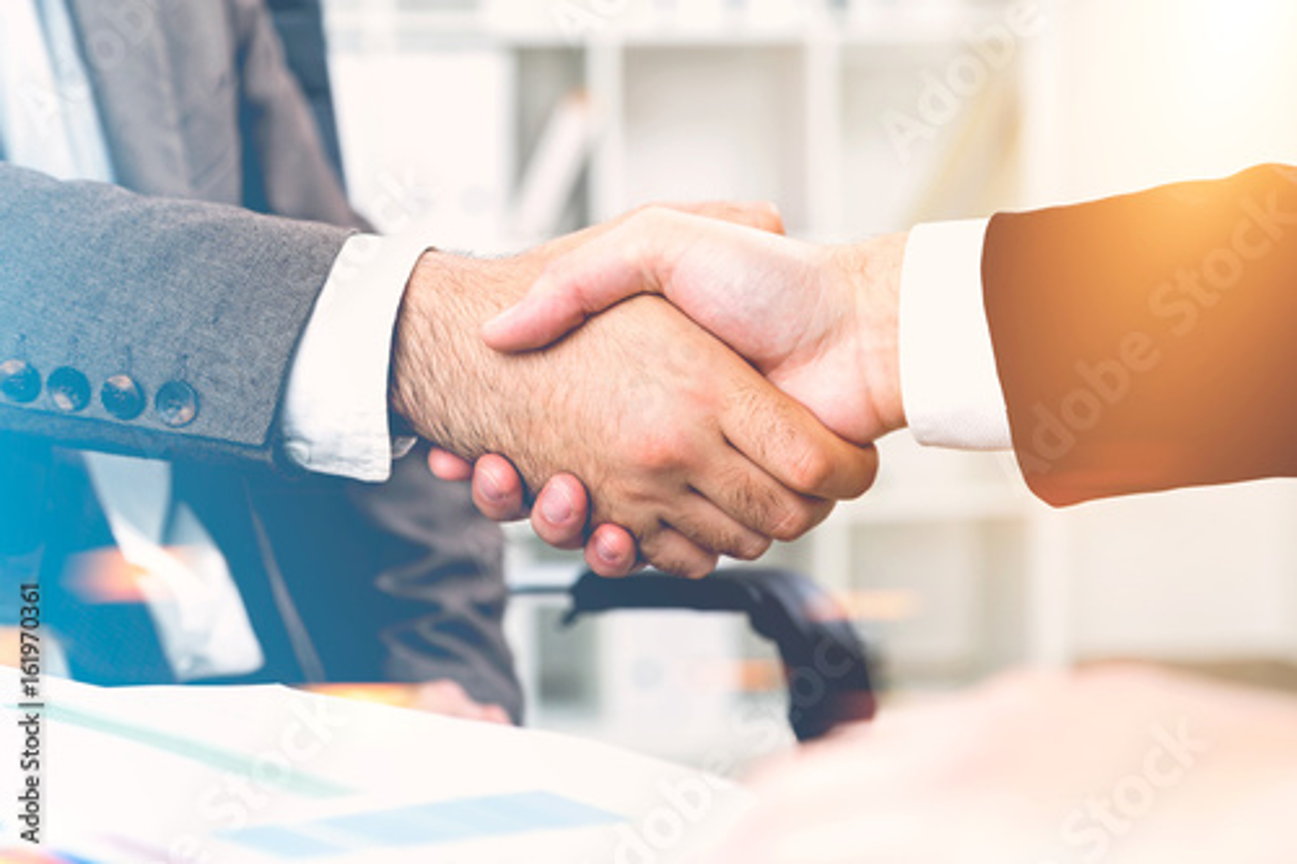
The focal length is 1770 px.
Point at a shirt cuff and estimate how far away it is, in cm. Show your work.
Location: (351, 364)
Endpoints: (328, 473), (377, 237)
Apparent span = √((377 - 328)² + (473 - 237)²) = 241 px
Physical span ≈ 9.0 cm
Depth = focal length · physical span / apparent span = 1770 · 9.0 / 241 = 66.1 cm
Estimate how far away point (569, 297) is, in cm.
67.8
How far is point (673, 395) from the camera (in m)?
0.683
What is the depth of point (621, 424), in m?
0.682
